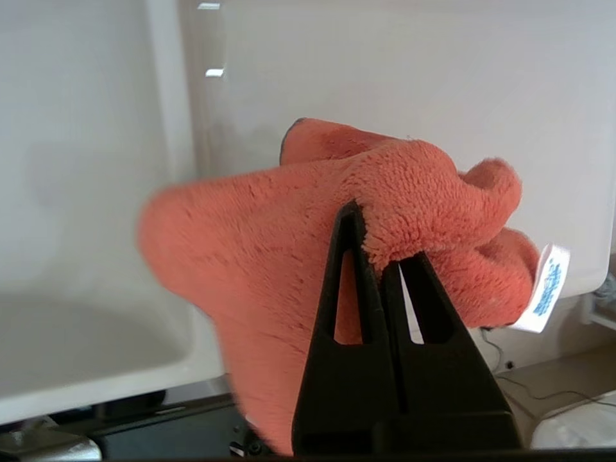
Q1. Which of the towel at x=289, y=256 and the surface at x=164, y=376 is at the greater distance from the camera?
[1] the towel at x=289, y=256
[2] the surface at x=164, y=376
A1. [2]

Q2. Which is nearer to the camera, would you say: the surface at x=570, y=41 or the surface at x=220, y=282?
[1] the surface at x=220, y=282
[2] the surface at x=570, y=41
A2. [1]

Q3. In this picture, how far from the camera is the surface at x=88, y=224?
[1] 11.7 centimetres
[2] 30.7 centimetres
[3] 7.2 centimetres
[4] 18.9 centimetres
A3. [2]

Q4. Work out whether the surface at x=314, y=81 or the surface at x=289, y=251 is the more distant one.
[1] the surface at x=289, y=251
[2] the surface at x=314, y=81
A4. [2]

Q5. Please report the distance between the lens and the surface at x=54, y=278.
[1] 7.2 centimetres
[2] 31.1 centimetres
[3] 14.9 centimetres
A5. [2]

